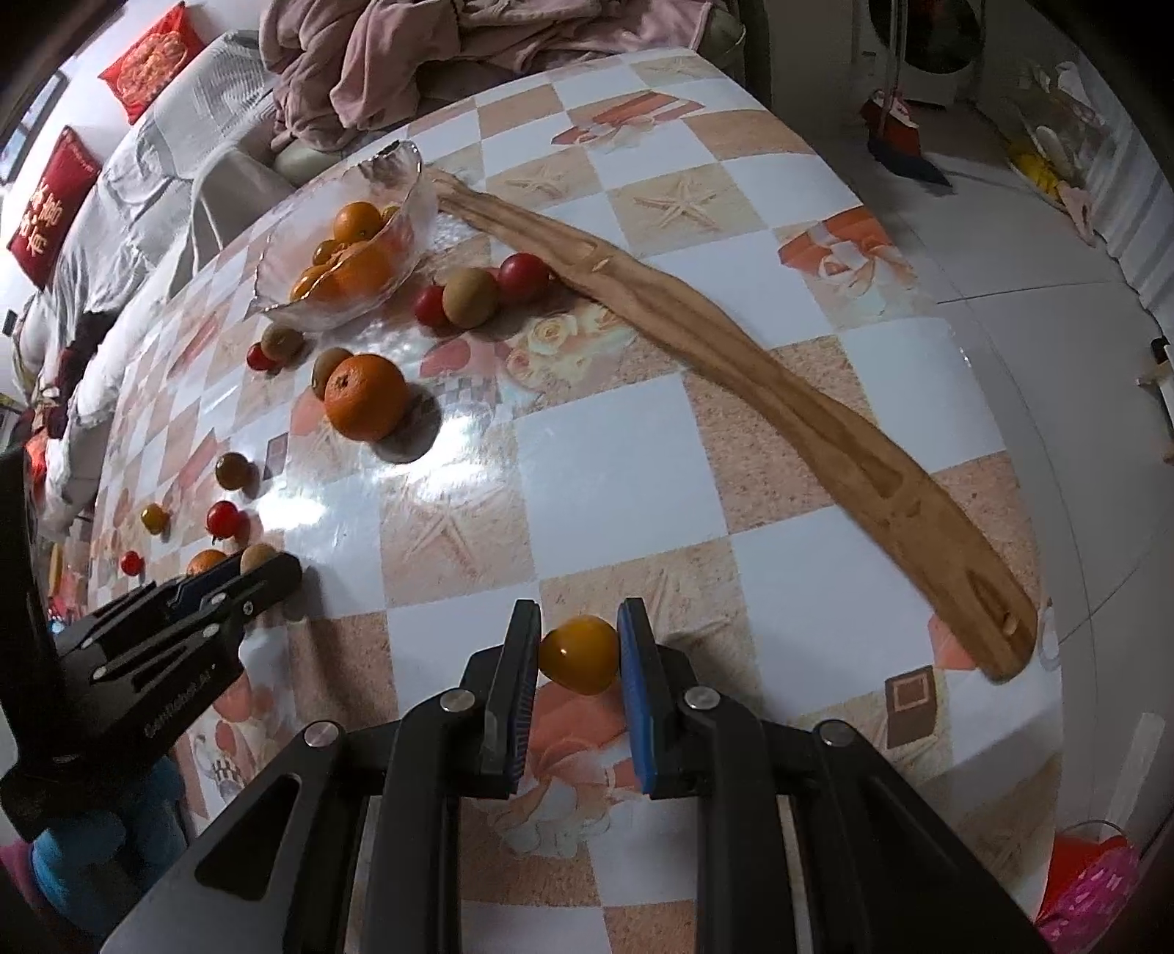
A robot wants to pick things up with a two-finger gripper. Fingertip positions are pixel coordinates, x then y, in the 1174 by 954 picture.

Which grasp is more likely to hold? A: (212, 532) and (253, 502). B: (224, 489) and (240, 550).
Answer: A

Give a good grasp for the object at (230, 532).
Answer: [[210, 555], [256, 488]]

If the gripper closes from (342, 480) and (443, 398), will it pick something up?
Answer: No

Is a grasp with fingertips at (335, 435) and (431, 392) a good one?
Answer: Yes

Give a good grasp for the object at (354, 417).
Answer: [[343, 462], [418, 354]]

